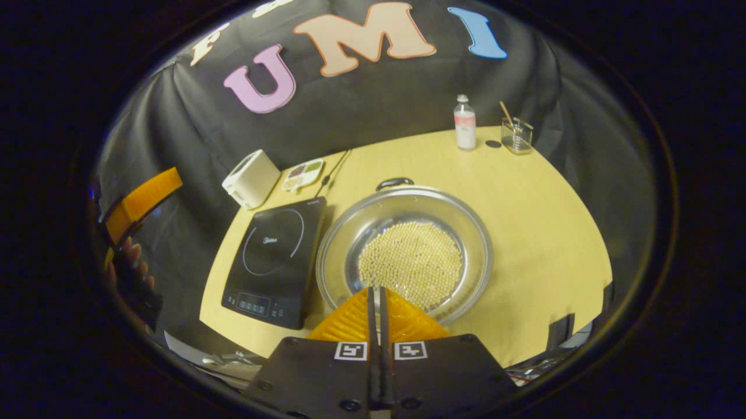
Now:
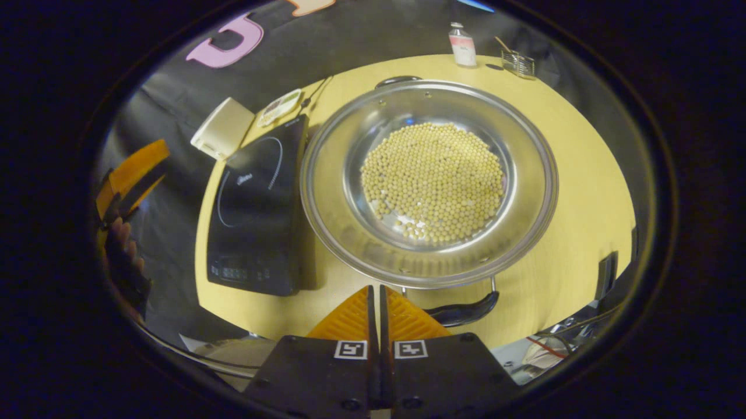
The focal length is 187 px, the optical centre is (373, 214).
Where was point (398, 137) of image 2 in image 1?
[389, 233]
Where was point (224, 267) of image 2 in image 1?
[241, 300]
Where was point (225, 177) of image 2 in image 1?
[252, 230]
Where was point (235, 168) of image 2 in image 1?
[262, 227]
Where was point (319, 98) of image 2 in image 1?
[337, 175]
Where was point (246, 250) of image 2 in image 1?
[265, 295]
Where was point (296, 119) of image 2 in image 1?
[316, 200]
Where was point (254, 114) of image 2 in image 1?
[280, 172]
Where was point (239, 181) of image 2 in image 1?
[265, 241]
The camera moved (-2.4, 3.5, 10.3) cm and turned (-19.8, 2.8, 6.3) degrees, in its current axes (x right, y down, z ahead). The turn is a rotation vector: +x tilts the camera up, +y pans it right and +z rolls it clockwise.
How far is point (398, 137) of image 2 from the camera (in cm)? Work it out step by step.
Match in image 1: (389, 233)
Lens distortion: too large to triangulate
Estimated depth ~ 24.0 cm
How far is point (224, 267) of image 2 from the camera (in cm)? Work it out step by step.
Match in image 1: (241, 300)
Lens distortion: too large to triangulate
Estimated depth ~ 22.3 cm
